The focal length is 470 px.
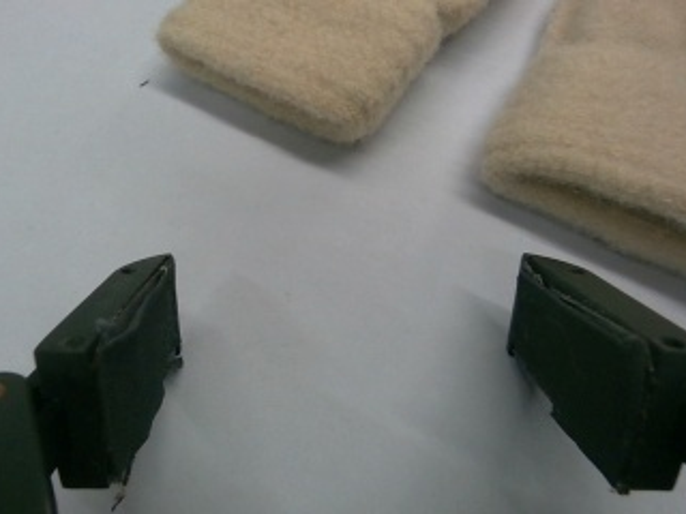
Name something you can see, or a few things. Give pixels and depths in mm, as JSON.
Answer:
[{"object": "cuffs", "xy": [324, 65], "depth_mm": 124}]

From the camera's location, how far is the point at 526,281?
8.8cm

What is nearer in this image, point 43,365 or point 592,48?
point 43,365

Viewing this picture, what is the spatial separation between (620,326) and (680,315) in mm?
65

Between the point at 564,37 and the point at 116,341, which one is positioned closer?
the point at 116,341

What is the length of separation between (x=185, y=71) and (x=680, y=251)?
14.0 centimetres

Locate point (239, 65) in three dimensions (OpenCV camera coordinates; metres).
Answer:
(-0.029, -0.053, 0.126)

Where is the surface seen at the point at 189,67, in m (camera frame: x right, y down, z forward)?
(-0.045, -0.056, 0.134)

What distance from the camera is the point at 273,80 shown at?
123 mm

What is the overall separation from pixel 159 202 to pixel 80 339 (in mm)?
68

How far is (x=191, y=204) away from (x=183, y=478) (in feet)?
0.22

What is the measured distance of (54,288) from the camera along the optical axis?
0.11 m

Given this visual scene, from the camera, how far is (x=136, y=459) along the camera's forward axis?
9.2cm

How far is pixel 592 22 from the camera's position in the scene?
0.14m

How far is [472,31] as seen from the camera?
16.4 cm

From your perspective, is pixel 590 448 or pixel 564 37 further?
pixel 564 37

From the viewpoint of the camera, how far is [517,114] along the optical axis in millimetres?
124

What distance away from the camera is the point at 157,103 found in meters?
0.14
